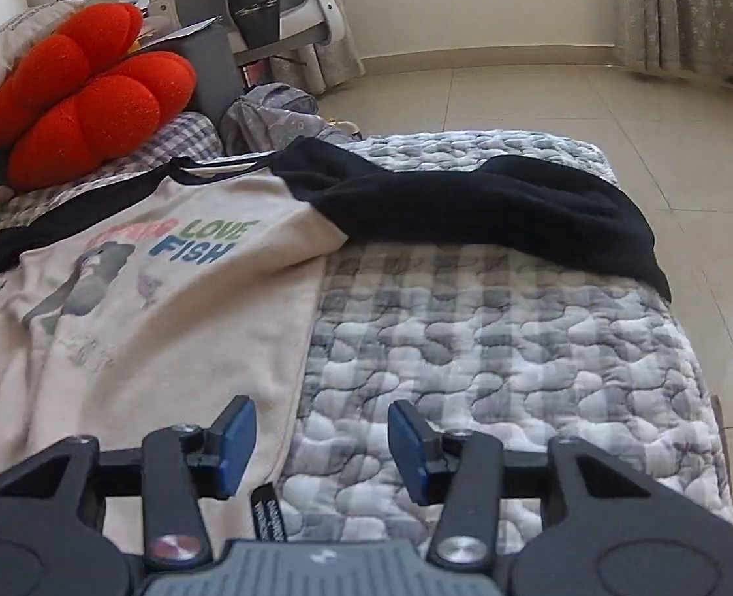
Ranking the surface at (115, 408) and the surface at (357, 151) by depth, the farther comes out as the surface at (357, 151).
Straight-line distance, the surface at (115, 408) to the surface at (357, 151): 316 millimeters.
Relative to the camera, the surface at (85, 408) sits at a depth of 234 millimeters.
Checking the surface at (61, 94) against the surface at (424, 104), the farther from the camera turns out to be the surface at (424, 104).
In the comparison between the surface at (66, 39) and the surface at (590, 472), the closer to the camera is the surface at (590, 472).
